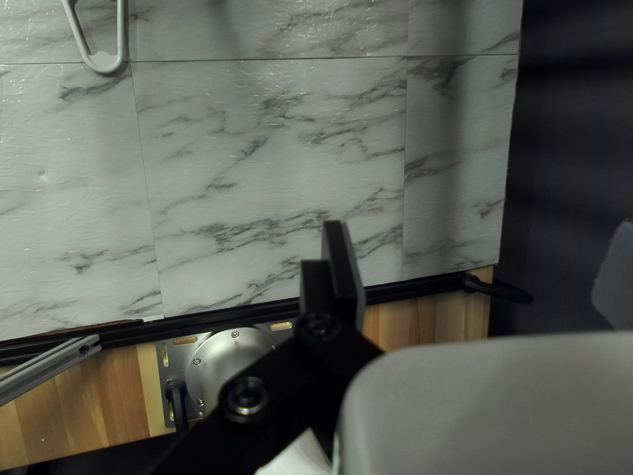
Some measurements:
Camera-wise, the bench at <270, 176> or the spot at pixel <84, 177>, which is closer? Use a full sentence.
Between the spot at pixel <84, 177> and the bench at <270, 176>, the nearer to the camera turns out to be the spot at pixel <84, 177>.
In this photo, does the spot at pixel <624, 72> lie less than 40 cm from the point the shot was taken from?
No.
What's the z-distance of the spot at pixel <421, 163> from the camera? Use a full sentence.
Seen from the camera, the spot at pixel <421, 163> lies at a depth of 60.8 cm.
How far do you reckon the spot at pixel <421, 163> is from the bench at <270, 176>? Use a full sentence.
The spot at pixel <421, 163> and the bench at <270, 176> are 20.0 cm apart.
